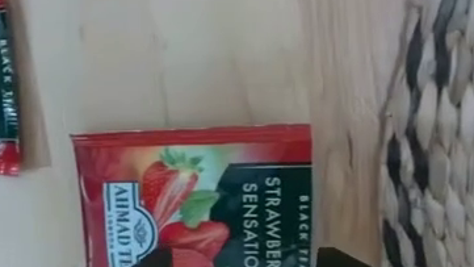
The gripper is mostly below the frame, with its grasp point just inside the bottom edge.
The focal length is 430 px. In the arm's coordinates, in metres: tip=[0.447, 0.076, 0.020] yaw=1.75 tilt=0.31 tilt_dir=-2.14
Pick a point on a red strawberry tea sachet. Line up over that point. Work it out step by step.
Red strawberry tea sachet: pixel (198, 192)
Going straight down, the gripper lands at: (255, 237)
Gap right in the picture ≈ -0.018 m
Gap up in the picture ≈ 0.013 m
Picture right, in the arm's axes = (cos(yaw), sin(yaw)) = (cos(1.75), sin(1.75)) = (-0.178, 0.984)
Picture up, in the arm's axes = (-sin(yaw), cos(yaw)) = (-0.984, -0.178)
Move = gap right × picture right + gap up × picture up = -0.018 × (-0.178, 0.984) + 0.013 × (-0.984, -0.178) = (-0.010, -0.020) m
New position = tip + move = (0.447, 0.076) + (-0.010, -0.020) = (0.437, 0.056) m
Length of the move = √((-0.010)² + (-0.020)²) = 0.022 m
Lined up already (within 0.02 m)? 0.022 ≥ 0.02, so no
